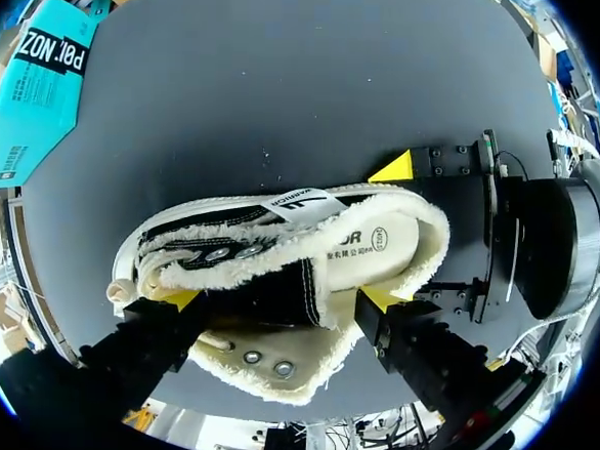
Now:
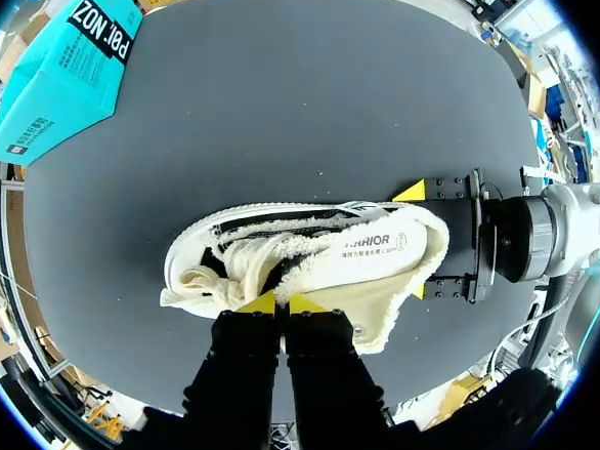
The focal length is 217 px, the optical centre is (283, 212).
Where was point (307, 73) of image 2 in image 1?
[250, 39]
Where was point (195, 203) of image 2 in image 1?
[144, 205]
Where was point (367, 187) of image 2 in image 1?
[331, 166]
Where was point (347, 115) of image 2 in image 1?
[300, 78]
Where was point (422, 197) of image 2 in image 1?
[409, 175]
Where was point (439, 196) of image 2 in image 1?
[435, 172]
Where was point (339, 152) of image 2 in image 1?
[290, 125]
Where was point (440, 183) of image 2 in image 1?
[435, 155]
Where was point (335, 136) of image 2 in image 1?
[284, 107]
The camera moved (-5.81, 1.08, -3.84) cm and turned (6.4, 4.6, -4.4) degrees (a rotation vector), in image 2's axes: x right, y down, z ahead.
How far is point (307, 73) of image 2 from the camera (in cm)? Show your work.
In image 1: (250, 39)
Lens distortion: too large to triangulate
Depth by eye ≈ 20.2 cm
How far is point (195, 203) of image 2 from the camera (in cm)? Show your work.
In image 1: (144, 205)
Lens distortion: too large to triangulate
Depth by eye ≈ 20.4 cm
